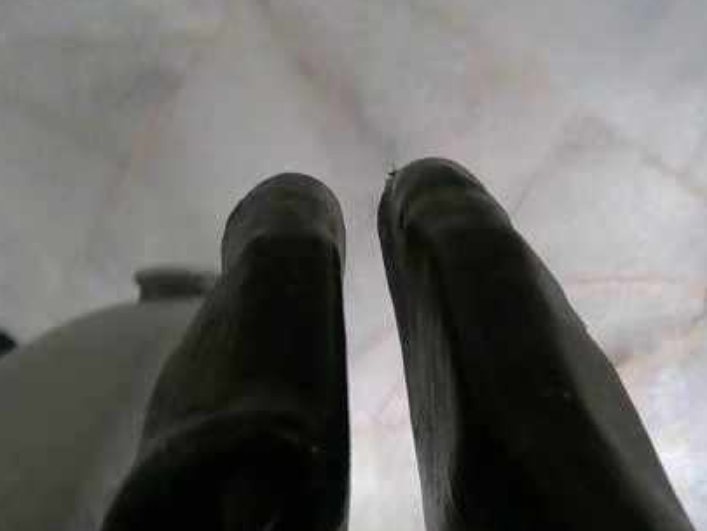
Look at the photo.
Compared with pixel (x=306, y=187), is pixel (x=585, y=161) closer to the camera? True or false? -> False.
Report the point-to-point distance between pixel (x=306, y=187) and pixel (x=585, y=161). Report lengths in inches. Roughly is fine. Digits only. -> 21
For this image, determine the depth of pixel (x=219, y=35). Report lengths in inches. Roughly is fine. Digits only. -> 22
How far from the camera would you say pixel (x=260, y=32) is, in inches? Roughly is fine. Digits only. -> 22
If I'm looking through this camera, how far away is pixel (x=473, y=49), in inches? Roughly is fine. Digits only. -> 22
